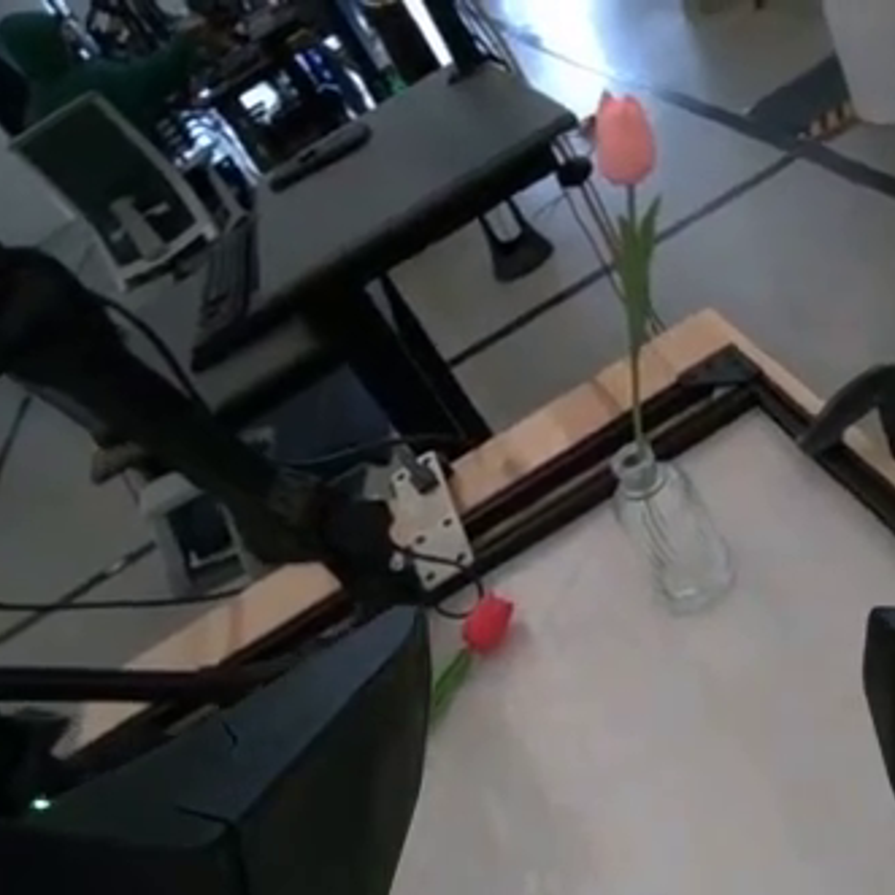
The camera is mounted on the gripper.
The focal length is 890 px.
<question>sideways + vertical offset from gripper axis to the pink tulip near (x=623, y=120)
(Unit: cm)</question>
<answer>right 1.6cm, up 7.5cm</answer>
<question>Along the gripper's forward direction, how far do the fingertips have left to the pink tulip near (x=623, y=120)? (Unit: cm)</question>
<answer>about 41.3cm</answer>
